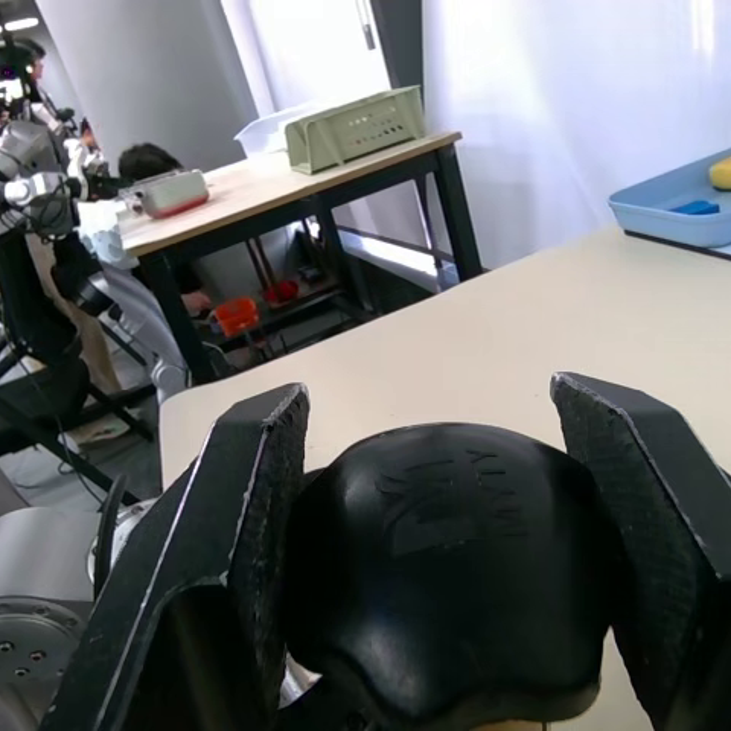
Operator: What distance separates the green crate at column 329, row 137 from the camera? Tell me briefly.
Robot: 1.32 m, roughly.
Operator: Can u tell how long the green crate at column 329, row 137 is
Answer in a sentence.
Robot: It's 0.34 m long.
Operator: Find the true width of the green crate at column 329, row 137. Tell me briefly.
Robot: Looks like 0.11 m.
